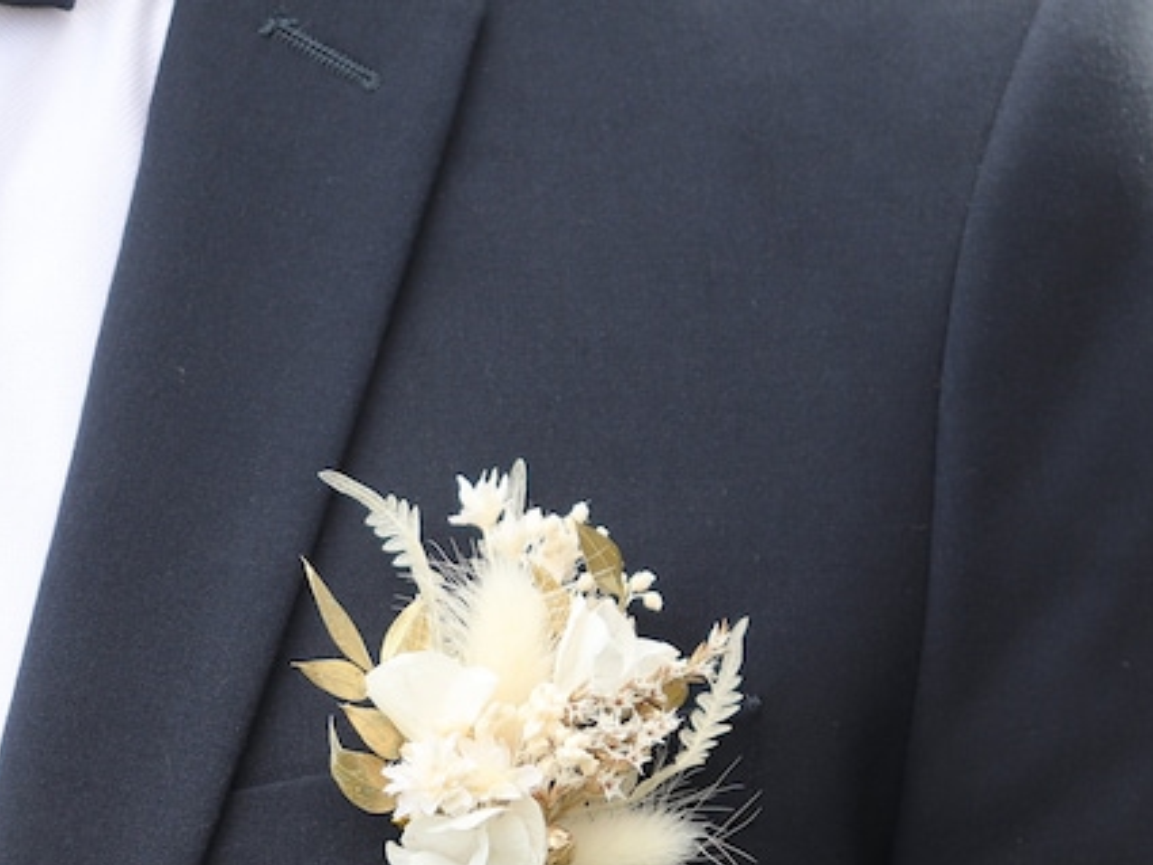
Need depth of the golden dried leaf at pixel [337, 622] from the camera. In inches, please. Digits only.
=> 24.2
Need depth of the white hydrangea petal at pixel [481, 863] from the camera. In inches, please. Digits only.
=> 23.9
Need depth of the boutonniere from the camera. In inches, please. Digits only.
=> 24.1
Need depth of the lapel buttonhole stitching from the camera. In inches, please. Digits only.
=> 25.6
